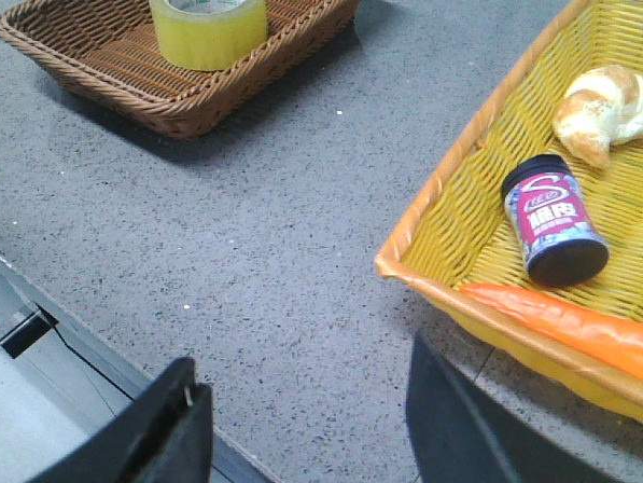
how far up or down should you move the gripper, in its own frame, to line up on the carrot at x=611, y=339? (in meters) 0.077 meters down
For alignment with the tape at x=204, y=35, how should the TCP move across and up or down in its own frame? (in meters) 0.089 meters left, 0.080 meters up
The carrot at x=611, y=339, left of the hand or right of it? right
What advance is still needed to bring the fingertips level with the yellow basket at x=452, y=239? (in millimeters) roughly 226 millimeters
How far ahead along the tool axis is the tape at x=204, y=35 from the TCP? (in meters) roughly 0.425 meters
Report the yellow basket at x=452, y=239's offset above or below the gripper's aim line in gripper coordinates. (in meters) 0.046 meters down
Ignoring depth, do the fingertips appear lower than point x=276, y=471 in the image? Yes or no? no
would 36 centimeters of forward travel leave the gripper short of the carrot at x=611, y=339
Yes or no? no
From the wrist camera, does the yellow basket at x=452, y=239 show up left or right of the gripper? right
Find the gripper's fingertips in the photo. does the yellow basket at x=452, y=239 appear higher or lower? higher
